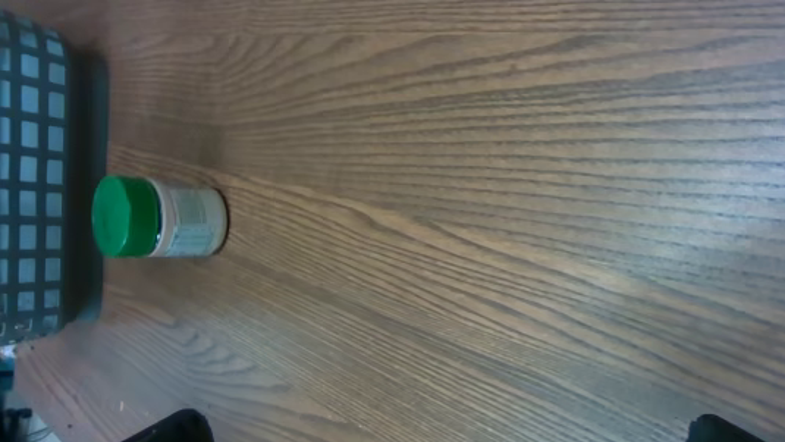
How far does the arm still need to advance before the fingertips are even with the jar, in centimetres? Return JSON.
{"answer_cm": 28.4}
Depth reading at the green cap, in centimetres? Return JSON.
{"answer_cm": 36.4}
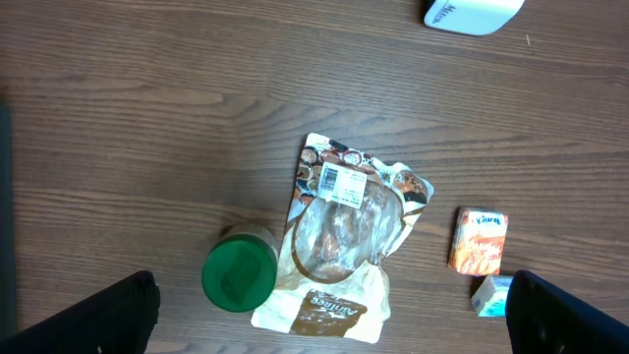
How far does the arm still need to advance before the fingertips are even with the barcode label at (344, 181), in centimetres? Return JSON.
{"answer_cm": 23.3}
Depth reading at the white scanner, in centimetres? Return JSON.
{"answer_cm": 34.4}
